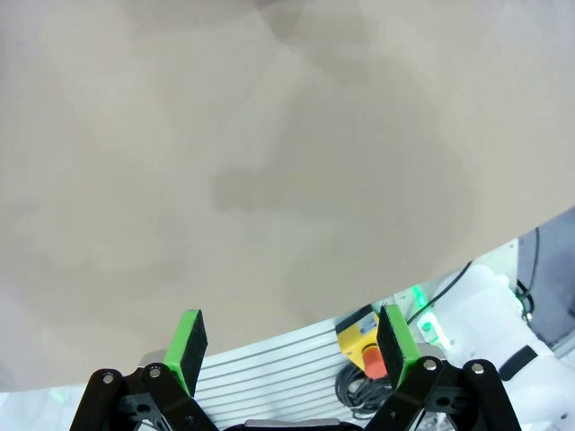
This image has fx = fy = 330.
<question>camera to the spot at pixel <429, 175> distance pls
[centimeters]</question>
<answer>26.5 centimeters</answer>
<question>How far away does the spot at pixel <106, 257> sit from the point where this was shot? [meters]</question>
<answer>0.279 meters</answer>
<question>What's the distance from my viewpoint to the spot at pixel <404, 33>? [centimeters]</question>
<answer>21.2 centimeters</answer>
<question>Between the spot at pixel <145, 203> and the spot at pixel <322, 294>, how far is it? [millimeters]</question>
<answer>186 millimeters</answer>
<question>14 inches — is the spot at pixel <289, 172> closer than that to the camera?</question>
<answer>yes</answer>
